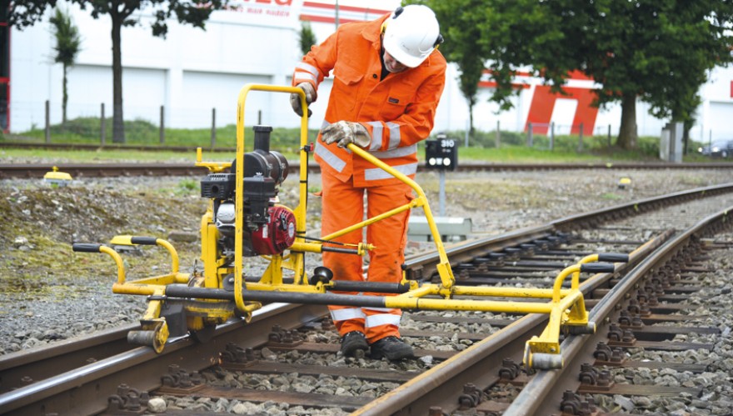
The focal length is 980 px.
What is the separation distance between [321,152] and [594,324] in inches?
67.5

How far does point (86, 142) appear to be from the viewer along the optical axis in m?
30.9

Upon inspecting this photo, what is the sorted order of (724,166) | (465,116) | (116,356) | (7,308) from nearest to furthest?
(116,356) → (7,308) → (724,166) → (465,116)

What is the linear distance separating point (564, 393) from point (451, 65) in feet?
166

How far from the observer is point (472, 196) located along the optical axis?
1728 centimetres

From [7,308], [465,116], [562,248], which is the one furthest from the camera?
[465,116]

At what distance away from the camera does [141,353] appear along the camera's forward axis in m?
4.38

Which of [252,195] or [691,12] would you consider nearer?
[252,195]

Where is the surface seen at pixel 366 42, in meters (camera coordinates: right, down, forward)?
(0.00, -0.86, 5.11)

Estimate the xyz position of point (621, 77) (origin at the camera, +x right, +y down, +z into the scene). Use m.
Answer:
(9.32, -4.78, 35.72)

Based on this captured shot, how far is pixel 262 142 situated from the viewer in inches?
187

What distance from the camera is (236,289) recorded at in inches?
177

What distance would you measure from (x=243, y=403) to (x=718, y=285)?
15.8 feet

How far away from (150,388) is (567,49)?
34.6m

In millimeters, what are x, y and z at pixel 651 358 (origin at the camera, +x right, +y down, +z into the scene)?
(1531, 805, 5250)

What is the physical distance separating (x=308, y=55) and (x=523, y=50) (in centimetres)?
3226

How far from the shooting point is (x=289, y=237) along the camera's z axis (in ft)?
15.5

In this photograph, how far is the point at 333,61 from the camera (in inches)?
206

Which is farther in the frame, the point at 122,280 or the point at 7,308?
the point at 7,308

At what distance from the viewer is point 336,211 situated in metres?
5.27

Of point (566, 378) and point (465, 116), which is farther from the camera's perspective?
point (465, 116)

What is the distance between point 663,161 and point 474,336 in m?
36.0

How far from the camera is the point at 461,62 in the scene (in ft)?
131
